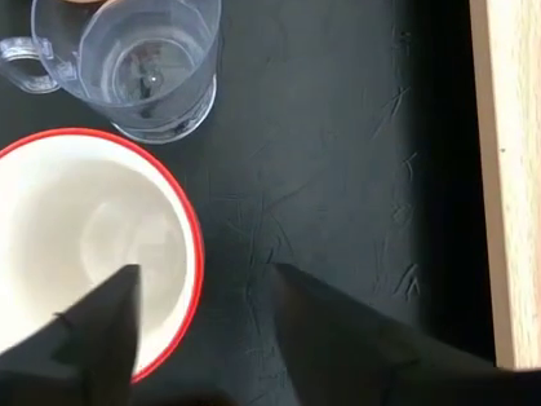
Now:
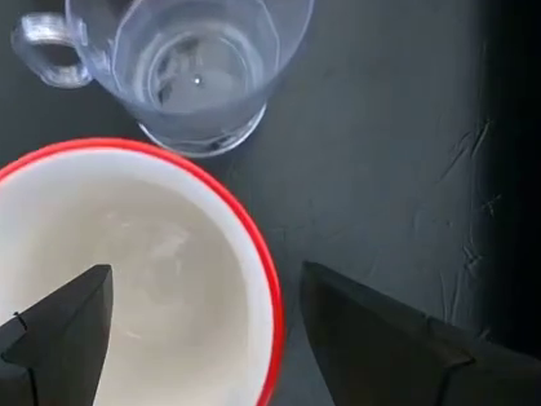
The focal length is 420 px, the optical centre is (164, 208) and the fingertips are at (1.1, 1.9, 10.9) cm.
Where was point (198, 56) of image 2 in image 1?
[154, 57]
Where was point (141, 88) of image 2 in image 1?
[107, 88]
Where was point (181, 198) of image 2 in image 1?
[145, 180]
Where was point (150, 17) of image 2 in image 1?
[108, 29]
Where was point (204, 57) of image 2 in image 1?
[160, 57]
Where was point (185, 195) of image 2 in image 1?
[147, 177]
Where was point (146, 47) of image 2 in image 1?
[108, 54]
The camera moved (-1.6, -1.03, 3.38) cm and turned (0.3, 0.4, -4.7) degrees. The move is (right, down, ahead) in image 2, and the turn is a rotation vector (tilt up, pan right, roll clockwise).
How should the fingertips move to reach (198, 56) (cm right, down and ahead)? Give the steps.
Match in image 1: (154, 57)
Lens distortion: small
Without the rotation = (154, 57) rotated by (-0.3, -0.4, 4.7) degrees = (163, 59)
Disparity in x = 163 - 198 = -35 px
Pixels from centre = 163 - 164 = -1 px
Depth = (focal length * move right - pixels from centre * move ahead) / disparity = (420 * (-1.6) - (-1) * 3.38) / (-35) = (-672 - (-3.38)) / (-35) = -668.62 / (-35) = 19.1 cm
Right of the camera = (x - centre x) * depth / focal length = (198 - 164) * 19.1 / 420 = 1.5 cm
Down from the camera = (y - centre y) * depth / focal length = (56 - 208) * 19.1 / 420 = -6.9 cm
Offset = (right, down, depth) - fingertips = (1.5, -6.9, 19.1) - (1.1, 1.9, 10.9) = (0.4, -8.8, 8.2) cm
Would closing now pinch that exact spot? no
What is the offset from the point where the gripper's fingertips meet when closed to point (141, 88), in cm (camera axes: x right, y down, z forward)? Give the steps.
Match in image 1: (107, 88)
Lens distortion: small
Without the rotation = (107, 88) rotated by (-0.3, -0.4, 4.7) degrees = (114, 86)
Disparity in x = 114 - 141 = -27 px
Pixels from centre = 114 - 164 = -50 px
Depth = (focal length * move right - pixels from centre * move ahead) / disparity = (420 * (-1.6) - (-50) * 3.38) / (-27) = (-672 - (-169)) / (-27) = -503 / (-27) = 18.6 cm
Right of the camera = (x - centre x) * depth / focal length = (141 - 164) * 18.6 / 420 = -1.0 cm
Down from the camera = (y - centre y) * depth / focal length = (88 - 208) * 18.6 / 420 = -5.3 cm
Offset = (right, down, depth) - fingertips = (-1.0, -5.3, 18.6) - (1.1, 1.9, 10.9) = (-2.1, -7.2, 7.7) cm
Would closing now pinch that exact spot? no
